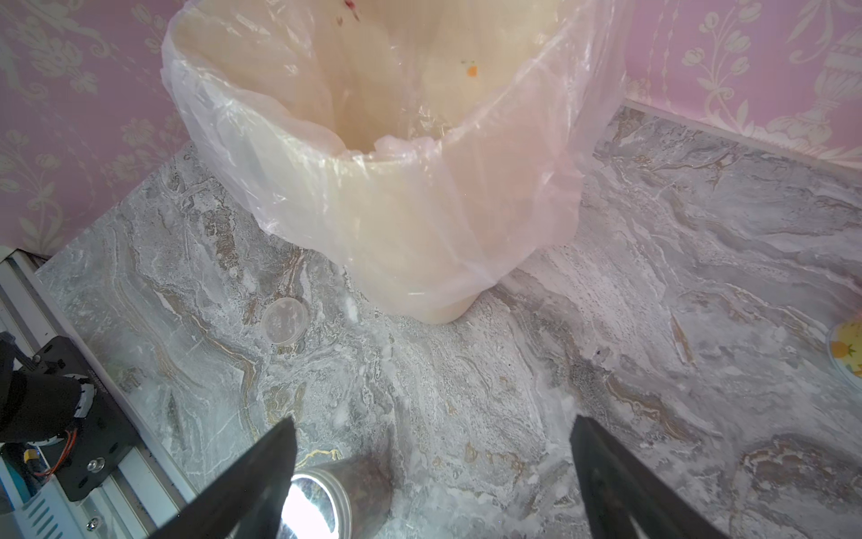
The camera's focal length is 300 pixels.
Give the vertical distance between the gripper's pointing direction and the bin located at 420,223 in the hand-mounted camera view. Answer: up by 4.6 centimeters
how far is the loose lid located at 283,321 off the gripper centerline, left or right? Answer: left by 18.8 centimeters
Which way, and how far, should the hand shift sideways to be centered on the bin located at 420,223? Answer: left by 0.6 centimeters
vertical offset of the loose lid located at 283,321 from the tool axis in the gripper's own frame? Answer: down by 14.1 centimeters
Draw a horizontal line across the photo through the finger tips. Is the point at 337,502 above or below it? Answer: below
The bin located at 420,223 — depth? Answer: 12.6 centimeters
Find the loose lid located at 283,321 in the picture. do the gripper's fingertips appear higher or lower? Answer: lower
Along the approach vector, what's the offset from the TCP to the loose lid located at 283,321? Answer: 24.5 centimeters
